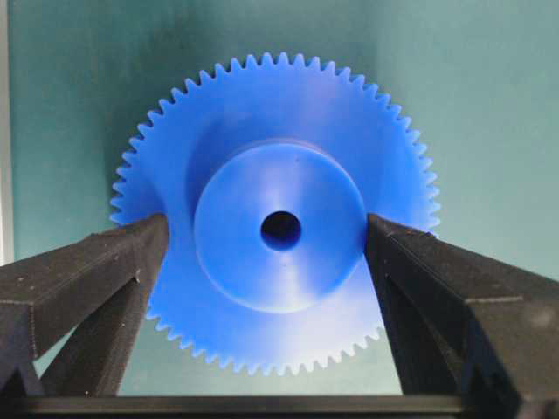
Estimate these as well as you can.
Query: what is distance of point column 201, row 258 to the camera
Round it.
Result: Around 6 in
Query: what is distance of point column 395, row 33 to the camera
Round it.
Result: Around 6 in
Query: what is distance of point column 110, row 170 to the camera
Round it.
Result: Around 6 in
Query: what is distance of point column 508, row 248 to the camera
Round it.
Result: Around 7 in
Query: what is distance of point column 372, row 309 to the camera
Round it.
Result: Around 6 in
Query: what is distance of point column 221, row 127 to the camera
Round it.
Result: Around 6 in
